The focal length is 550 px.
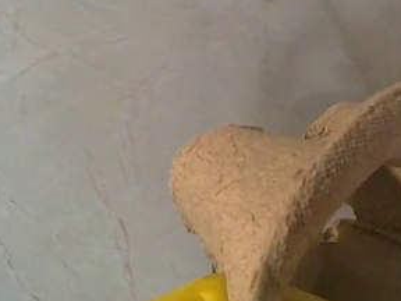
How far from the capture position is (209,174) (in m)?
0.092

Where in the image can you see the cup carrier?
[350, 184]

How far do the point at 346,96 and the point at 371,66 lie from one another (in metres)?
0.015

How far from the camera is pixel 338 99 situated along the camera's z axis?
20.6 cm

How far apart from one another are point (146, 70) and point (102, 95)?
0.057ft

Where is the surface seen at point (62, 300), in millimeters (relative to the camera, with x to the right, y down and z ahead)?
(-50, 54, 209)

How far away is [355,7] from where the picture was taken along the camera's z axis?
19.7 centimetres

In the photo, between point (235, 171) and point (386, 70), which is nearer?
point (235, 171)

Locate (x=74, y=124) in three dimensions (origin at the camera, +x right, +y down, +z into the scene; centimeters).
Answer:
(-4.3, -0.9, 19.1)

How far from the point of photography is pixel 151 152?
0.199 meters

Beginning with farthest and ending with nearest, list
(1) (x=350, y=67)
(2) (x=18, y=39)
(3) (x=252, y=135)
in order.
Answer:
(1) (x=350, y=67) → (2) (x=18, y=39) → (3) (x=252, y=135)

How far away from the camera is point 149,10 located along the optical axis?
0.605ft

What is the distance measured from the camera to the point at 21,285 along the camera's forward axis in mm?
204

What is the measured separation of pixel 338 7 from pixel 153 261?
0.117 metres

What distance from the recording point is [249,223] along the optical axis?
0.075 metres

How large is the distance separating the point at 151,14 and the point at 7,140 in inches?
2.53

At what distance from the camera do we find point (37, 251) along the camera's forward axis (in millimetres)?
201

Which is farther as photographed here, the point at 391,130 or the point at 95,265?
the point at 95,265
